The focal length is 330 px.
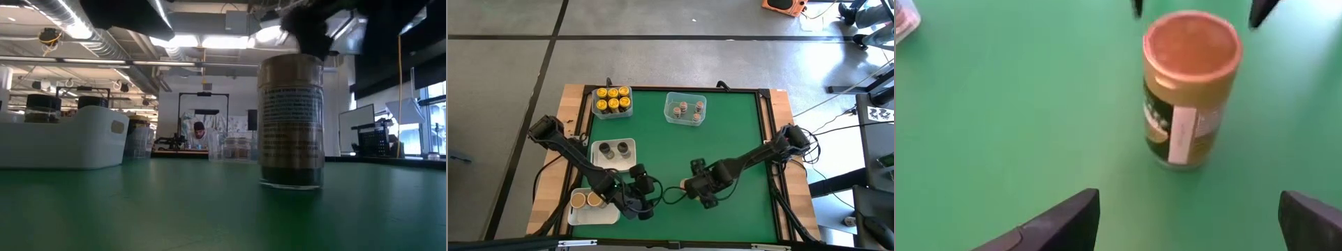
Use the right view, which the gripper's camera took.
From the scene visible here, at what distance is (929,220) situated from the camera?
26.0 cm

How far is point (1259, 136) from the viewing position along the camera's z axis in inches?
11.02

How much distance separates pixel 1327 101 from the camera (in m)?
0.296

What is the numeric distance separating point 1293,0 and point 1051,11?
0.280 meters

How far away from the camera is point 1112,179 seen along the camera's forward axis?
267mm

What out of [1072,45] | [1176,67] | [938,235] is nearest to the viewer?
[1176,67]

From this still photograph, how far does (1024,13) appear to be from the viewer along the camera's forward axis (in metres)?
0.387

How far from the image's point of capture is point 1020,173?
27.6 cm

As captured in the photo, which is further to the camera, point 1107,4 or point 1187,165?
point 1107,4

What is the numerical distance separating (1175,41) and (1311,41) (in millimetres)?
228

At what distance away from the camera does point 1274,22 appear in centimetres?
35.9

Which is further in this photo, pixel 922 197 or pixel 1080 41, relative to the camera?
pixel 1080 41

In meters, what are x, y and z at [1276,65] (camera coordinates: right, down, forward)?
(0.160, -0.061, 0.325)

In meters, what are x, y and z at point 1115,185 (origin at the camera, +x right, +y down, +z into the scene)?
(-0.002, 0.048, 0.264)

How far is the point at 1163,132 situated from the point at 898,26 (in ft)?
1.034

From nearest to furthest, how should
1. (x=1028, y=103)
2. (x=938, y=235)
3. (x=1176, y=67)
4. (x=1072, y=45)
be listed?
(x=1176, y=67)
(x=938, y=235)
(x=1028, y=103)
(x=1072, y=45)

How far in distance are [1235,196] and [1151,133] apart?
0.085 m

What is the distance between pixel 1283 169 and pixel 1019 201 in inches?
8.52

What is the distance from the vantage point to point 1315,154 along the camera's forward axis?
267 millimetres

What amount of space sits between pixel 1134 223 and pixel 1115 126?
8.9cm

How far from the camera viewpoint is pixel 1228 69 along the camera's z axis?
0.184 meters

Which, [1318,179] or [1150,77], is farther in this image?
[1318,179]

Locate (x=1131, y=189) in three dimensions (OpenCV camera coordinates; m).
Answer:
(0.011, 0.051, 0.261)
